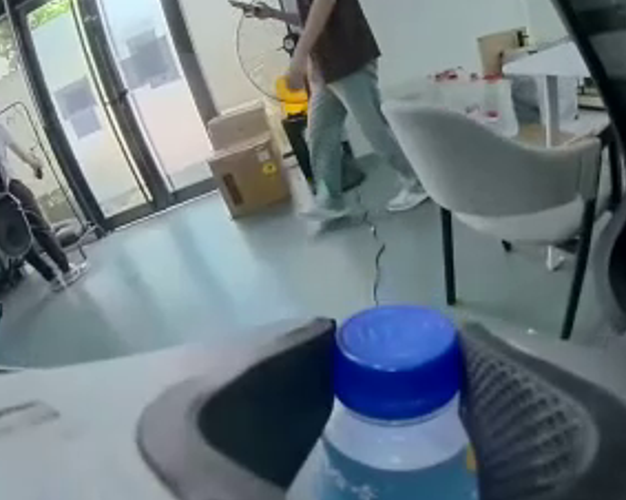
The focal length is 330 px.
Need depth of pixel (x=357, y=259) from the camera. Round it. 159 centimeters from the camera.
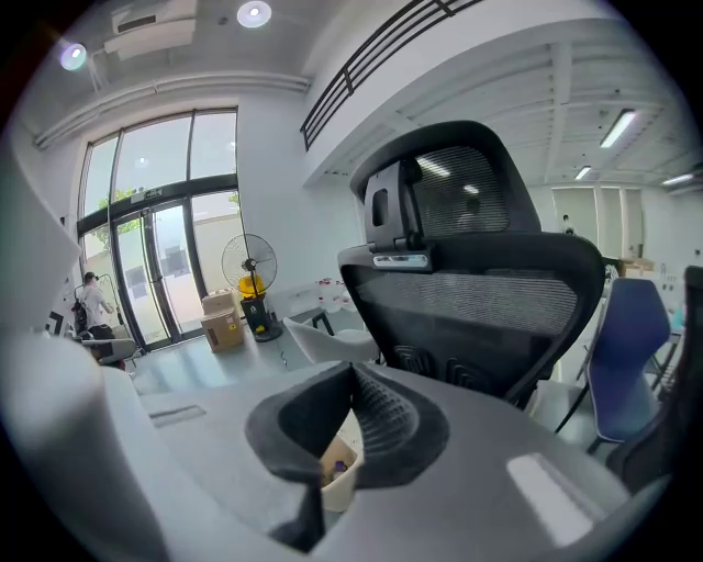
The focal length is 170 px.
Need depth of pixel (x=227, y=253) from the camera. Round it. 245 centimeters from the camera.
